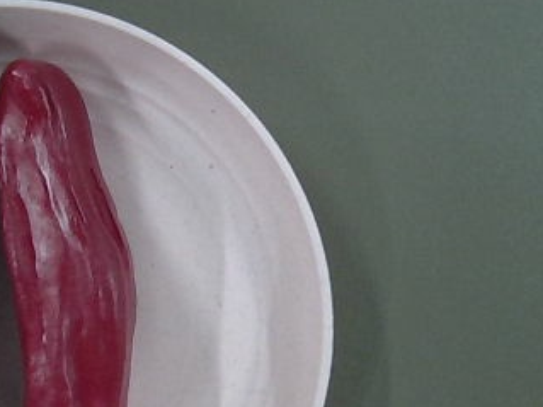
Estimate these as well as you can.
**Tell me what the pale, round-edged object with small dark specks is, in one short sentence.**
It is a speckled white plate or shallow bowl.

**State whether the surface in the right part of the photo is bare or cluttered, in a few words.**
Bare, with nothing on it

**Estimate how far from the lens the surface at 271,300 is.**
9.8 inches

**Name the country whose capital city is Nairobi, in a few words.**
Kenya

**What depth does the camera see the surface at 399,137 at?**
10.7 inches

**which one is more distant the red chili seen at 63,315 or the surface at 285,50**
The surface at 285,50

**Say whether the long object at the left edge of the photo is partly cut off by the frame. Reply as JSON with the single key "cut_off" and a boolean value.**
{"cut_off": true}

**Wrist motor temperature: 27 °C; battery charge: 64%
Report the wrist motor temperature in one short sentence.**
The wrist motor temperature is 27 °C.

